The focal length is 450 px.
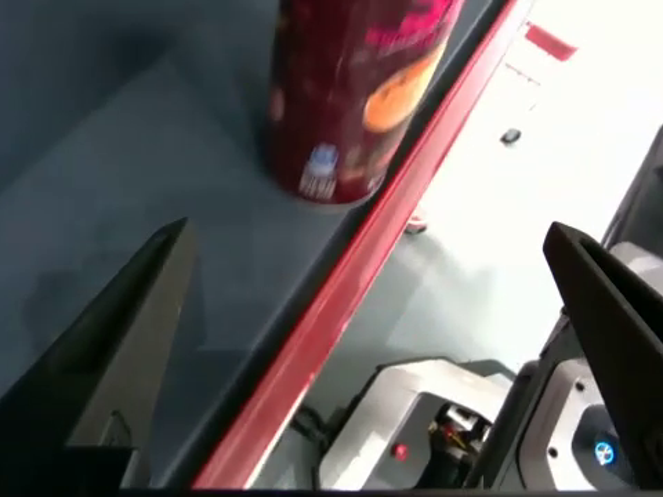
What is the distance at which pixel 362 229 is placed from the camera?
23.2 cm

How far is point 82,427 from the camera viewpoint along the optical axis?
0.069 meters

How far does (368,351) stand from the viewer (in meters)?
1.114

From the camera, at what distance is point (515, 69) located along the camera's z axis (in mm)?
716

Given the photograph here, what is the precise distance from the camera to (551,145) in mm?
1593

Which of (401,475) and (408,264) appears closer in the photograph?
(401,475)

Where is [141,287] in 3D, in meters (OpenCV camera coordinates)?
(-0.042, 0.009, 0.100)

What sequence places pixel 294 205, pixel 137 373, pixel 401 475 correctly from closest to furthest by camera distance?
pixel 137 373, pixel 294 205, pixel 401 475

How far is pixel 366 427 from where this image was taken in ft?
3.050

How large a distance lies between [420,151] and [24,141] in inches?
7.94

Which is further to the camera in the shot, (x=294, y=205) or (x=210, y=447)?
(x=294, y=205)

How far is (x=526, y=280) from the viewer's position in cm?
135.0

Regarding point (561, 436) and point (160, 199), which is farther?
point (561, 436)

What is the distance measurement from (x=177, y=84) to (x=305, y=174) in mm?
94

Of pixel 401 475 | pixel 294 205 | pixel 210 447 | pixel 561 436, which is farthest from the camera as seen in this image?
pixel 401 475

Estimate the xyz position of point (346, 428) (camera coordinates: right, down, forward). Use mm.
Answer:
(30, 374, 932)

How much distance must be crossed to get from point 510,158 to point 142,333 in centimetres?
160.4

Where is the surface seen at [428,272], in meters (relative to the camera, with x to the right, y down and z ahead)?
(0.273, 0.069, 1.265)

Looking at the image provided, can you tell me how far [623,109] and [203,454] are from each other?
80.80 inches

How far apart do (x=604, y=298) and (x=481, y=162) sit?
1.490 m

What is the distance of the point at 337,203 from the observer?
0.231m

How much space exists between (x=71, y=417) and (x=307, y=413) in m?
1.020

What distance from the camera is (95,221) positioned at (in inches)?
8.19
